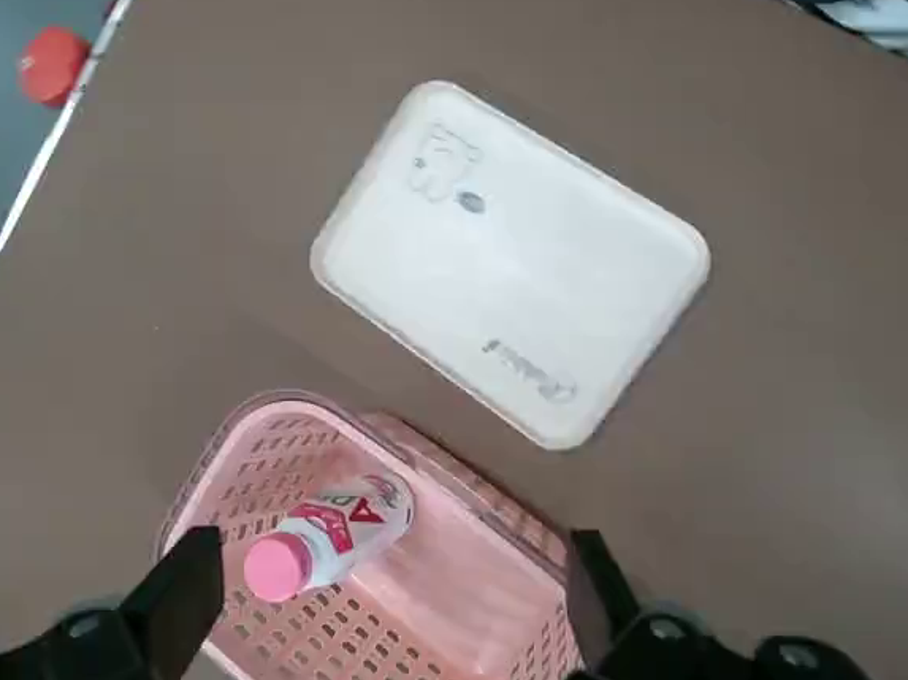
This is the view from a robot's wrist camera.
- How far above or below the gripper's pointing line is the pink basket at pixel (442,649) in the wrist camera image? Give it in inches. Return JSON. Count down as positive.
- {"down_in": 10.7}
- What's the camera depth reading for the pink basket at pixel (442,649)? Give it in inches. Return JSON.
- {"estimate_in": 21.4}
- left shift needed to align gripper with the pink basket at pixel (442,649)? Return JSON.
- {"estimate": false}
